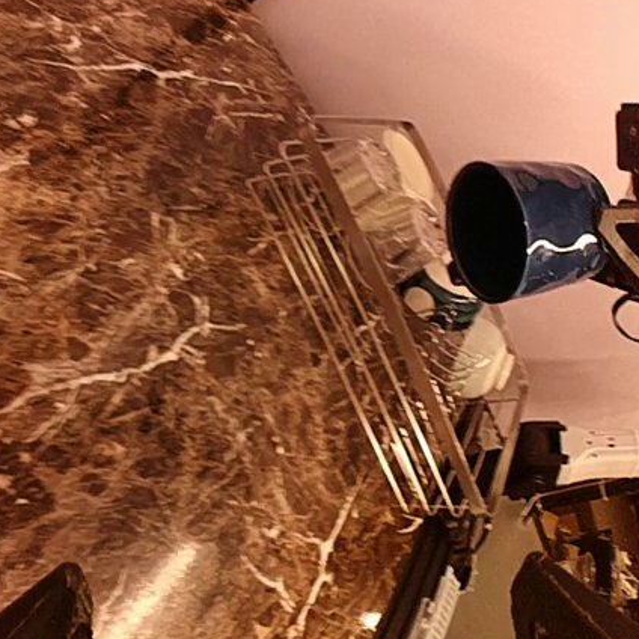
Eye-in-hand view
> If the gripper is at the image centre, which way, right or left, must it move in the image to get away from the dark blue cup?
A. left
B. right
A
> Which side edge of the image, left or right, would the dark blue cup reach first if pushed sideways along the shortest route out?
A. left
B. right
B
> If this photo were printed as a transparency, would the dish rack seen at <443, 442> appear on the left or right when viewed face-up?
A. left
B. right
B
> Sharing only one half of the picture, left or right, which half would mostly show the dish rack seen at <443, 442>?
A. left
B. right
B
